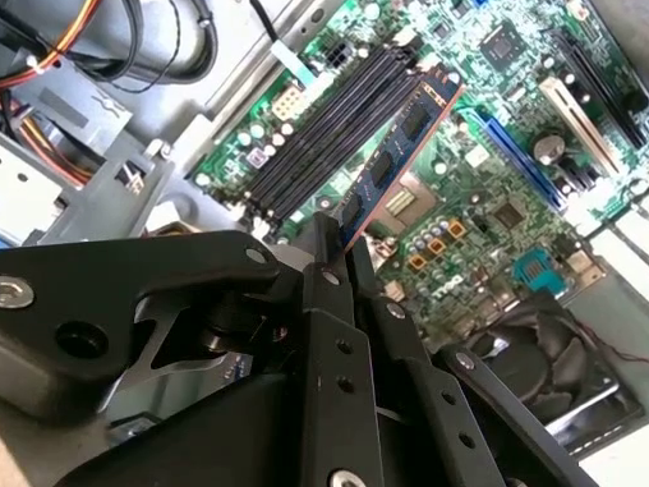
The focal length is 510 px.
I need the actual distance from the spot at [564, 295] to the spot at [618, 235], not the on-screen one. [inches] 2.3 in
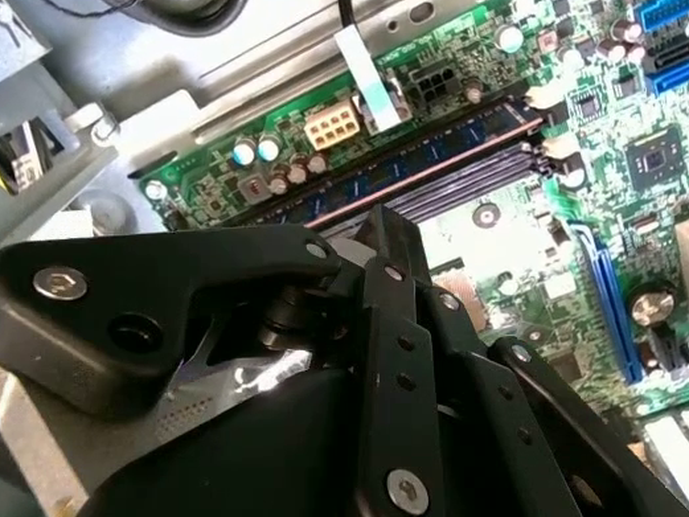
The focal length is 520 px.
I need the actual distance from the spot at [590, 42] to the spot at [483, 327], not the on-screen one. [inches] 5.3 in
